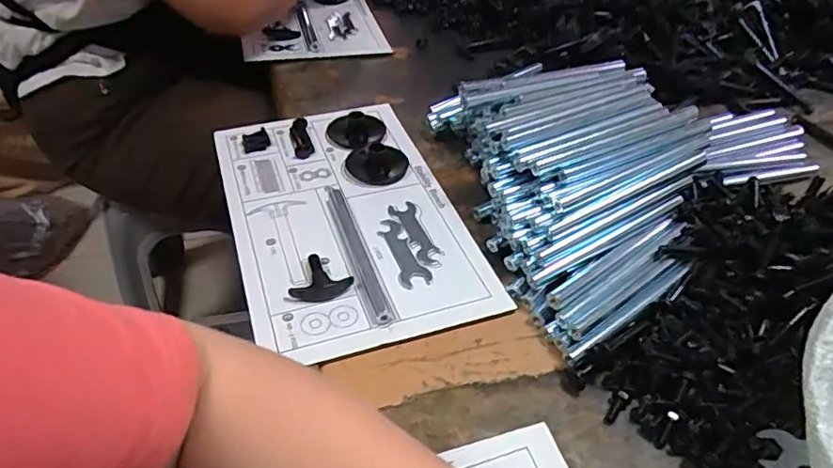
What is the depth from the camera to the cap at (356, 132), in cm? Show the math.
Edges: (328, 139), (383, 123)
True size across the view ≈ 7.0 cm
Size in the image = √((383 − 328)² + (139 − 123)²) = 57 px
Focal length ≈ 570 px
Depth = focal length × true size / size in the image = 570 × 7.0 / 57 = 70.0 cm
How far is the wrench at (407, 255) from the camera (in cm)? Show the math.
Edges: (381, 222), (413, 286)
True size across the view ≈ 7.0 cm
Size in the image = √((413 − 381)² + (286 − 222)²) = 72 px
Depth = focal length × true size / size in the image = 570 × 7.0 / 72 = 55.4 cm
